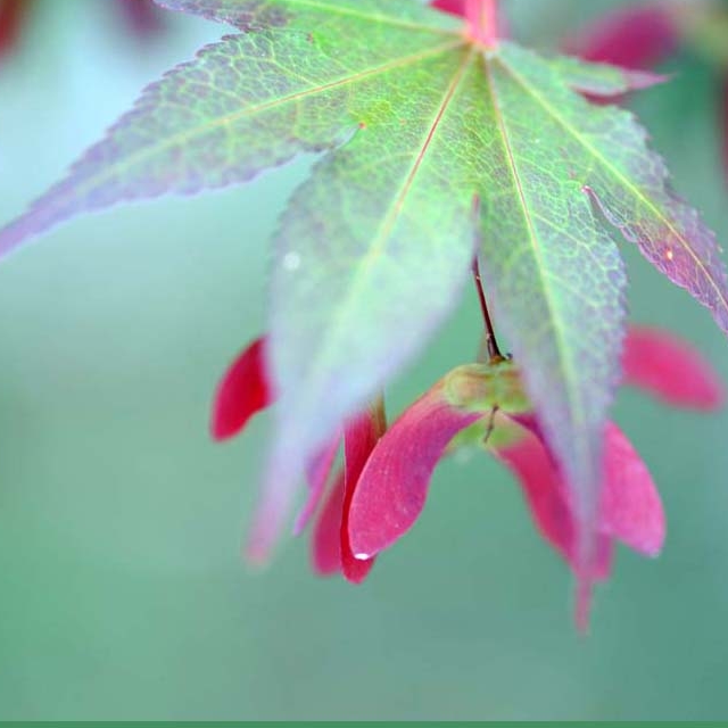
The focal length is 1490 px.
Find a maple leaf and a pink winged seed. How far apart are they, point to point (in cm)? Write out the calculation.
Maple leaf: at (397, 197), depth: about 9.8 cm
Pink winged seed: at (402, 473), depth: about 10.3 cm
Offset in the image plane: about 1.9 cm
Depth offset = 10.3 - 9.8 = 0.5 cm
Straight-line distance = sqrt(offset in the image plane^2 + depth offset^2) = sqrt(1.9^2 + 0.5^2) = 2.0 cm
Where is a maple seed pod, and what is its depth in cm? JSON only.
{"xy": [486, 388], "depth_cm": 10.7}
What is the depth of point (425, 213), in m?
0.10
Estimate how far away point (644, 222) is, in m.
0.11
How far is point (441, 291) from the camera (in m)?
0.09
